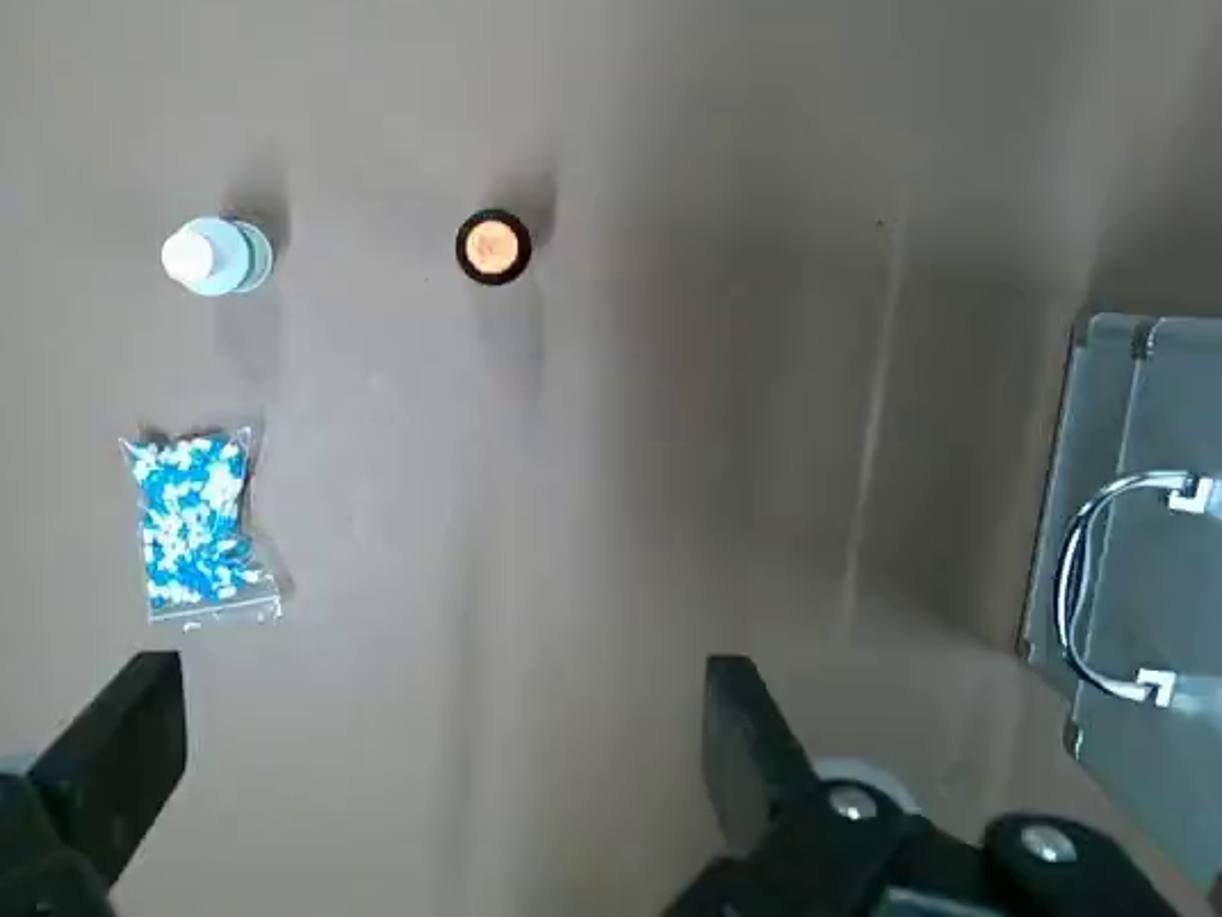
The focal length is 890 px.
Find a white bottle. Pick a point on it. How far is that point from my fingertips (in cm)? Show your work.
Where the fingertips would meet: at (449, 669), depth: about 15.6 cm
White bottle: at (222, 256), depth: about 51.2 cm
Ahead = object depth - fingertip depth = 51.2 - 15.6 = 35.6 cm
Right of the fingertips: about -15.1 cm
Down from the fingertips: about -12.3 cm
Total distance = sqrt(ahead^2 + right^2 + down^2) = sqrt(35.6^2 + (-15.1)^2 + (-12.3)^2) = 40.6 cm
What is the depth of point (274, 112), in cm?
58.0
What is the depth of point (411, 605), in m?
0.619
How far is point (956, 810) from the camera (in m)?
0.629
